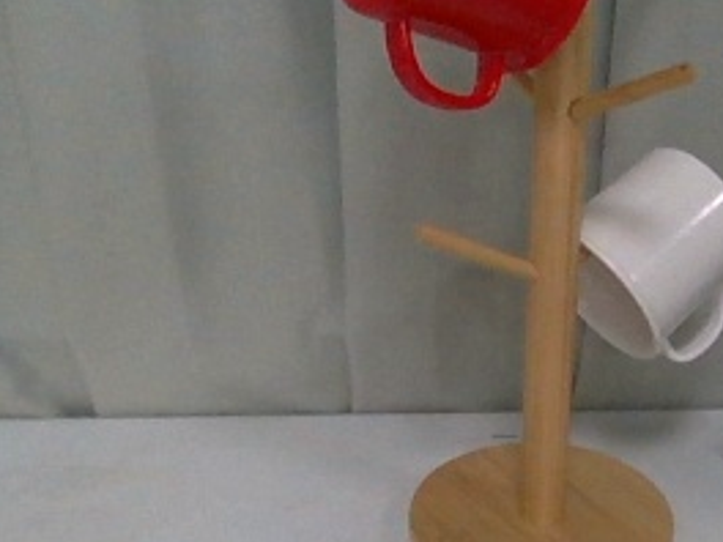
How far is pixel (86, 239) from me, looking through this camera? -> 0.549 metres
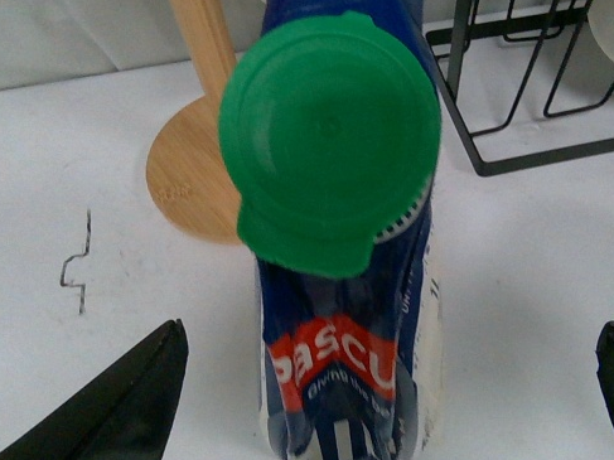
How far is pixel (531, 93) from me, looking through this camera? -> 0.332 metres
